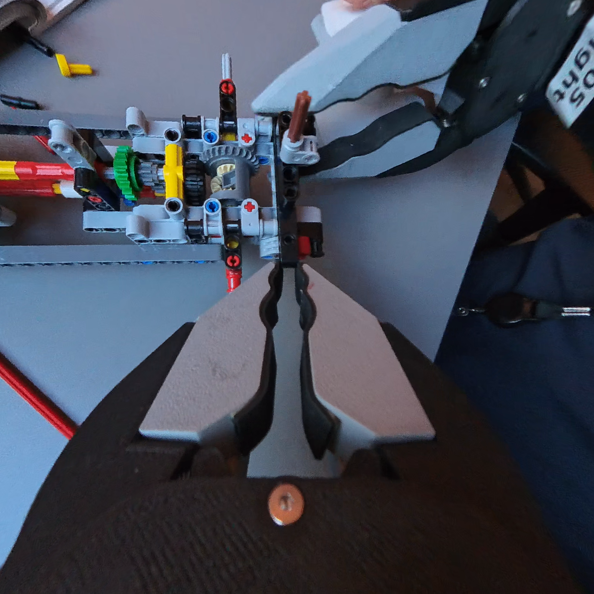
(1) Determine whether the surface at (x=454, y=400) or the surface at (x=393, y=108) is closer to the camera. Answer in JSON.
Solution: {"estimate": "surface at (x=454, y=400)"}
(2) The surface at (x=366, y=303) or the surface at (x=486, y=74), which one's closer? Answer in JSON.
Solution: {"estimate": "surface at (x=486, y=74)"}
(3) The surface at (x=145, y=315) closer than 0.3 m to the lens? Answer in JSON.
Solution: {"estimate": true}
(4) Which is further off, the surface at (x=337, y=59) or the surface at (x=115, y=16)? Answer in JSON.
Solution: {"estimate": "surface at (x=115, y=16)"}
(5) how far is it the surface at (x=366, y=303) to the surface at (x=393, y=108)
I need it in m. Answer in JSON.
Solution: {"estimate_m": 0.133}
